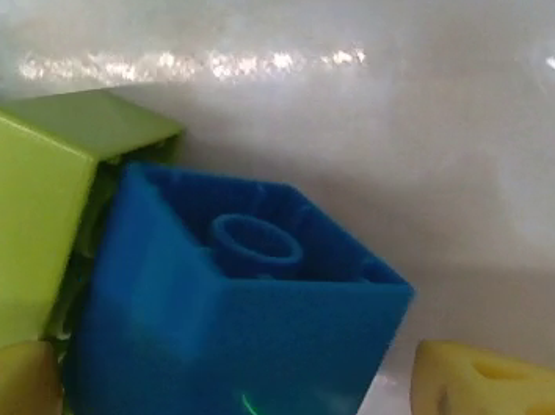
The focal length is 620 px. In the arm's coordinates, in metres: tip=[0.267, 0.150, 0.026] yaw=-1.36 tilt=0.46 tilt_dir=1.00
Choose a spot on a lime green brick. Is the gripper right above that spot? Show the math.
Lime green brick: pixel (13, 226)
Going straight down, the gripper lands at: (236, 370)
Gap right in the picture ≈ -0.030 m
Gap up in the picture ≈ 0.023 m
Picture right, in the arm's axes = (cos(yaw), sin(yaw)) = (cos(-1.36), sin(-1.36)) = (0.209, -0.978)
Picture up, in the arm's axes = (-sin(yaw), cos(yaw)) = (0.978, 0.209)
Move = gap right × picture right + gap up × picture up = -0.030 × (0.209, -0.978) + 0.023 × (0.978, 0.209) = (0.016, 0.034) m
Target = tip + move = (0.267, 0.150) + (0.016, 0.034) = (0.283, 0.184) m
Distance to move = √(0.016² + 0.034²) = 0.038 m
Lined up (within 0.02 m)? 0.038 ≥ 0.02, so no
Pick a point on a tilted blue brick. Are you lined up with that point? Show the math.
Tilted blue brick: pixel (217, 273)
Going straight down, the gripper lands at: (236, 370)
Gap right in the picture ≈ 0.005 m, ignoring height (the point only appears left of the landing spot because of the viewpoint)
Gap up in the picture ≈ 0.022 m
Picture right, in the arm's axes = (cos(yaw), sin(yaw)) = (cos(-1.36), sin(-1.36)) = (0.209, -0.978)
Picture up, in the arm's axes = (-sin(yaw), cos(yaw)) = (0.978, 0.209)
Move = gap right × picture right + gap up × picture up = 0.005 × (0.209, -0.978) + 0.022 × (0.978, 0.209) = (0.023, 0.000) m
Target = tip + move = (0.267, 0.150) + (0.023, 0.000) = (0.290, 0.150) m
Distance to move = √(0.023² + 0.000²) = 0.023 m
Lined up (within 0.02 m)? 0.023 ≥ 0.02, so no
